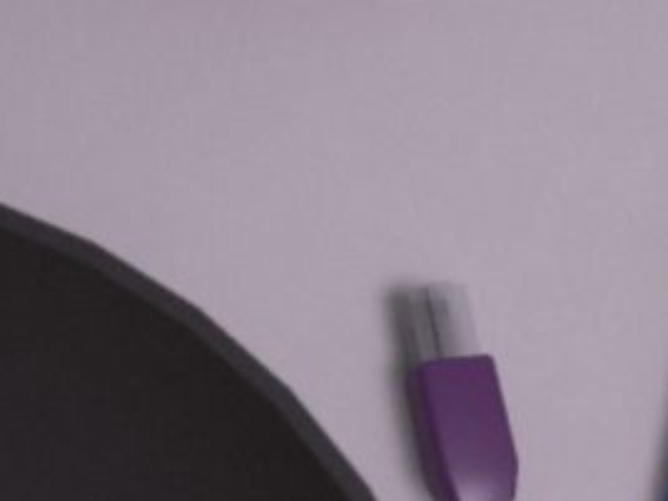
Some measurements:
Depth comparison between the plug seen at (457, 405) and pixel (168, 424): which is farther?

The plug seen at (457, 405)

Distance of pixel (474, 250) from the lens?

233 millimetres

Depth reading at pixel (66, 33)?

235 millimetres

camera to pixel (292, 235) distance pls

227 millimetres

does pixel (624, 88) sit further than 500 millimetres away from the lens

Nope

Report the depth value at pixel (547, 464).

218 millimetres

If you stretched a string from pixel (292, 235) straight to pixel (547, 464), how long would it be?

64 millimetres

